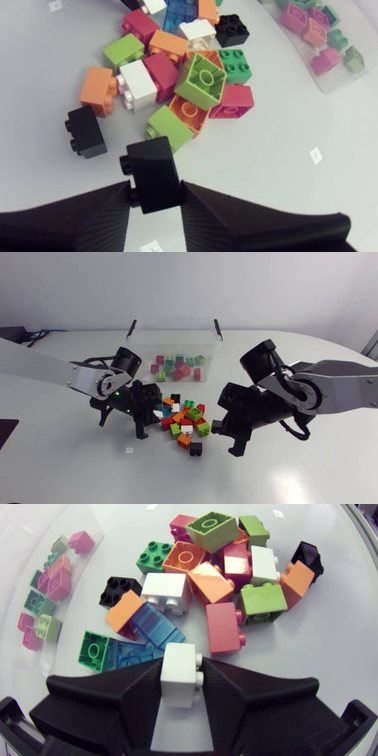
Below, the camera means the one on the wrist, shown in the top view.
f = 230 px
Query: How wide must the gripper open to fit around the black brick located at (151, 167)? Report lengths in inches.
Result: 0.7 inches, roughly.
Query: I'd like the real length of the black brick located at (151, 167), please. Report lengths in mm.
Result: 30 millimetres, roughly.
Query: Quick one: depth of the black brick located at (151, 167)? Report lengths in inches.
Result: Roughly 3.8 inches from the viewpoint.
